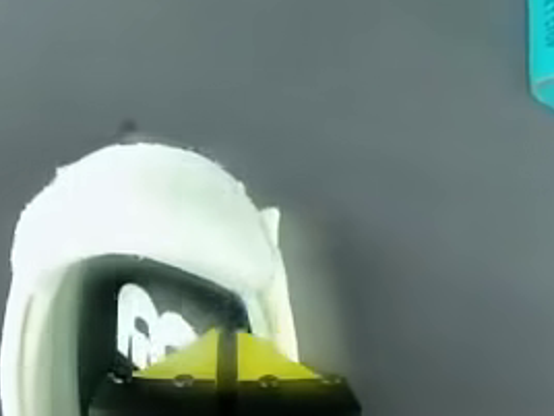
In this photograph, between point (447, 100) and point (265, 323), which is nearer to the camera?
point (265, 323)

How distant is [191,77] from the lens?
0.179 meters

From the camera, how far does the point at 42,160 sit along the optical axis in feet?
0.539

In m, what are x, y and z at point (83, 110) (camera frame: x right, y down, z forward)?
(-0.081, -0.040, 0.168)

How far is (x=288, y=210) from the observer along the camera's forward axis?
187mm

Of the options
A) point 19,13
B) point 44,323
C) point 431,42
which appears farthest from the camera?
point 431,42

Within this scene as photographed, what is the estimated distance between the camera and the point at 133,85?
0.568 ft

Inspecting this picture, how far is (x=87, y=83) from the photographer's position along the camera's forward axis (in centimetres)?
16.9

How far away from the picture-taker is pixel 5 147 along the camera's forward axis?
160 mm

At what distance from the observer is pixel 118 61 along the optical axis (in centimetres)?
17.2

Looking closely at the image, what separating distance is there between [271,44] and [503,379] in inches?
8.76

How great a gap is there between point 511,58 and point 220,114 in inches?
6.79

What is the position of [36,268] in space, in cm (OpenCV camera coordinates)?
(-5.6, 1.5, 9.2)

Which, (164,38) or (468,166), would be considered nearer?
(164,38)

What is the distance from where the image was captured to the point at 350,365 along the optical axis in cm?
19.4

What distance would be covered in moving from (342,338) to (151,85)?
0.140 meters

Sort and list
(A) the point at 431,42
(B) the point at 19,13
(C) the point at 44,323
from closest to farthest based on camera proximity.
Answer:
(C) the point at 44,323 < (B) the point at 19,13 < (A) the point at 431,42

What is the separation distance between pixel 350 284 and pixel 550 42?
17.4cm

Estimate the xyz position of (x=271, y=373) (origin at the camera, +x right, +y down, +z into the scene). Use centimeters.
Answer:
(-0.1, 3.5, 8.8)

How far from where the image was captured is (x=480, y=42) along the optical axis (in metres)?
0.212

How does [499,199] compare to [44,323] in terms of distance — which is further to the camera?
[499,199]

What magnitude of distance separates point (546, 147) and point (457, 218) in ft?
0.268

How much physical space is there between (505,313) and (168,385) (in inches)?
8.01
